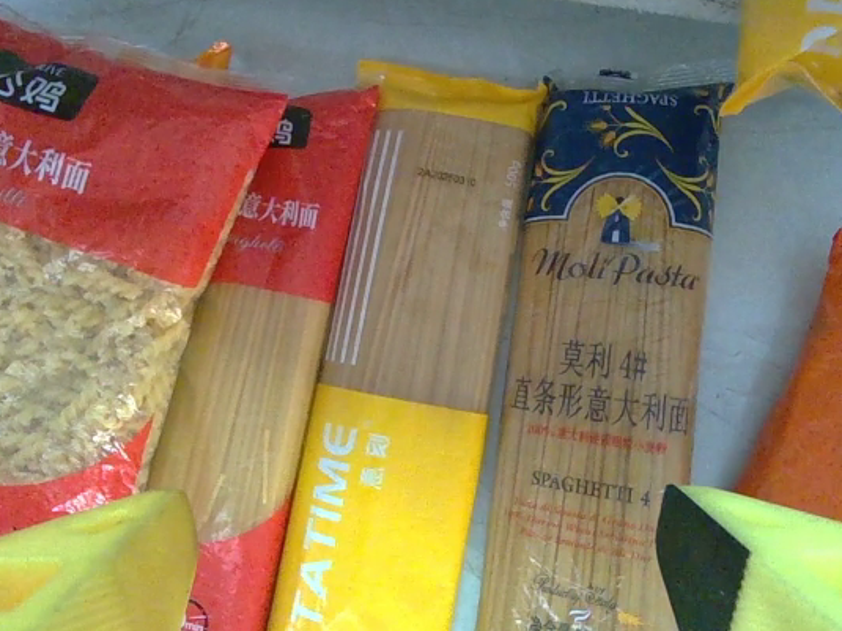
fingertips to the yellow pack near column 833, row 2 along approach axis	13.9 cm.
Fingers up or down in cam image for the yellow pack near column 833, row 2	Up.
the yellow pack near column 833, row 2 L-R distance from jaws	12.5 cm right.
